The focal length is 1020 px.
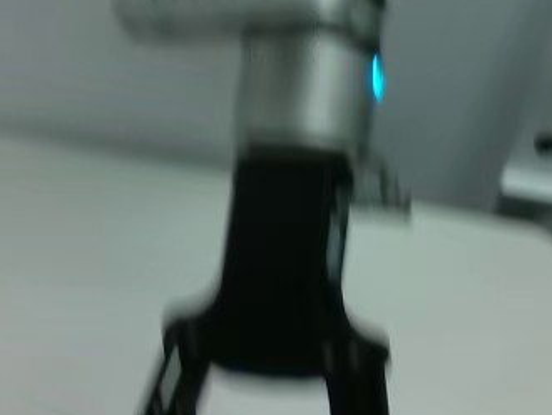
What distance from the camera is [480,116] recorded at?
0.885 m

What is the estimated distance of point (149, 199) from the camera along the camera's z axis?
75.8 centimetres

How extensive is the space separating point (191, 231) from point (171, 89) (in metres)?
0.143

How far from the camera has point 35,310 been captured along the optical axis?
631mm

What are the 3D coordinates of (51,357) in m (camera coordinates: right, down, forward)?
(-0.132, 0.088, 0.598)

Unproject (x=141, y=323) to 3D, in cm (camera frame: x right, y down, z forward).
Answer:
(-8.4, 7.3, 63.7)

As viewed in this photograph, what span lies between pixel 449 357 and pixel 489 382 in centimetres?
2.9

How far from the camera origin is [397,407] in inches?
24.06

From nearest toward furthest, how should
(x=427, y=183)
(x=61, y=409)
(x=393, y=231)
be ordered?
(x=61, y=409) < (x=393, y=231) < (x=427, y=183)

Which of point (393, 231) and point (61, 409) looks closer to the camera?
point (61, 409)

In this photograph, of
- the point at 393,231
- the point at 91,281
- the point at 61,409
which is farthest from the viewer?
the point at 393,231

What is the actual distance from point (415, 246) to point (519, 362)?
0.419 ft

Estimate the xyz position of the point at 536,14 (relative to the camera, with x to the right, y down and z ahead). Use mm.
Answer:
(209, -157, 838)

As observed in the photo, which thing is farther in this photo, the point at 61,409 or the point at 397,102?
the point at 397,102

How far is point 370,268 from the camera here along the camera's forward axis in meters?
0.726

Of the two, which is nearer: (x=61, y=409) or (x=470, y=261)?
(x=61, y=409)

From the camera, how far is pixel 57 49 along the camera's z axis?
79.6cm

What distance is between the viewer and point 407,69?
33.19 inches

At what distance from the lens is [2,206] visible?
28.45 inches

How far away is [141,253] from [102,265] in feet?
0.100

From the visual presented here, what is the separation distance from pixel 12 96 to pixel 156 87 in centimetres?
11.9

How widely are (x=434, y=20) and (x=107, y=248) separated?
325 mm

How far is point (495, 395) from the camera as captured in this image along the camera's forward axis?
635 mm
